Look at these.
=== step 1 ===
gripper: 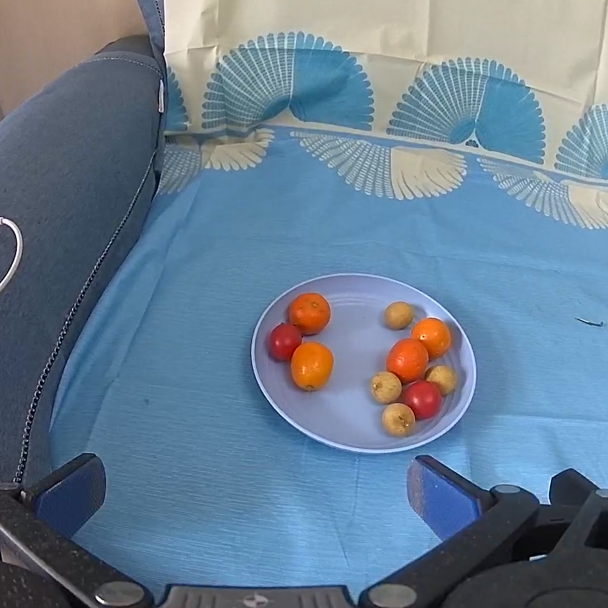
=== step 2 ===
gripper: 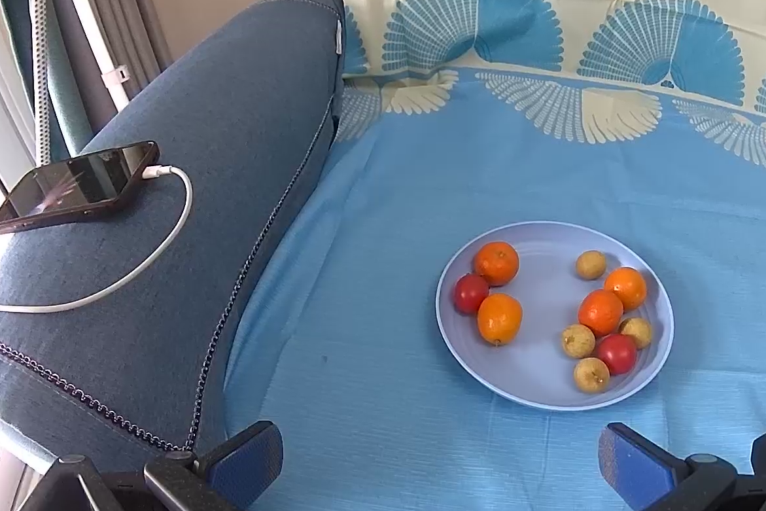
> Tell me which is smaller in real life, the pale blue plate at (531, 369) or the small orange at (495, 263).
the small orange
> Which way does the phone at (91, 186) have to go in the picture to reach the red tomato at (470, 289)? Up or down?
down
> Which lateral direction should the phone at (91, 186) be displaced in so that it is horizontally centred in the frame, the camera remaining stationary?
right
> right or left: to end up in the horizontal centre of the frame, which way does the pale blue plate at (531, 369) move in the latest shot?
left
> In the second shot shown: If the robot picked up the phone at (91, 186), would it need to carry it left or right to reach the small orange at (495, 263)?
right
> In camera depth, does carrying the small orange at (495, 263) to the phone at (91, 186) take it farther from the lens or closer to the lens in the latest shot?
closer
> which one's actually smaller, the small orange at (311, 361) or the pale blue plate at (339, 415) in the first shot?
the small orange
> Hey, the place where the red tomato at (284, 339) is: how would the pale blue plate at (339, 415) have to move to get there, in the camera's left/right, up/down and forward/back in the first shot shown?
4 centimeters left; 6 centimeters up; 2 centimeters forward
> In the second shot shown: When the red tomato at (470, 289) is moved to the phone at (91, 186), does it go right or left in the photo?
left
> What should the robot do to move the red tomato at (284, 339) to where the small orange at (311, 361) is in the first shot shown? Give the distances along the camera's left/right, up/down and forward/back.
2 centimeters right; 2 centimeters down; 2 centimeters back
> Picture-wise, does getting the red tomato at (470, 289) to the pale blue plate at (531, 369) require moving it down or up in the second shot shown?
down
